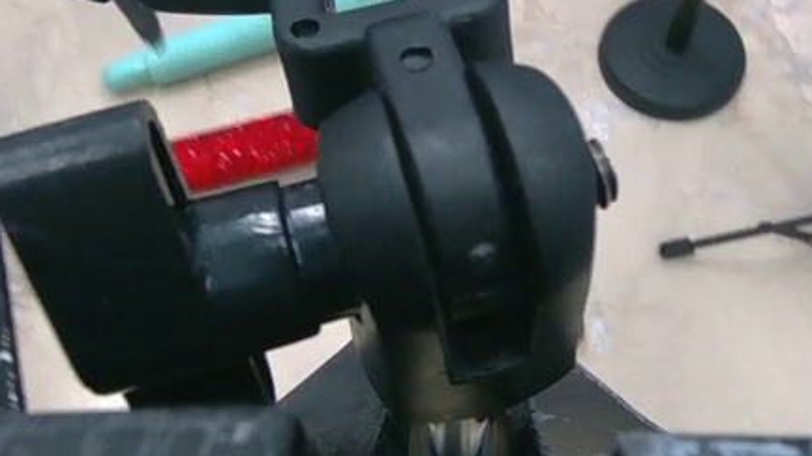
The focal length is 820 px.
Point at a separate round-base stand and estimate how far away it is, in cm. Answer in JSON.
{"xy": [670, 85], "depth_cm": 59.2}
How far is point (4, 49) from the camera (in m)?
0.627
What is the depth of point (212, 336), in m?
0.081
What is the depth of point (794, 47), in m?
0.628
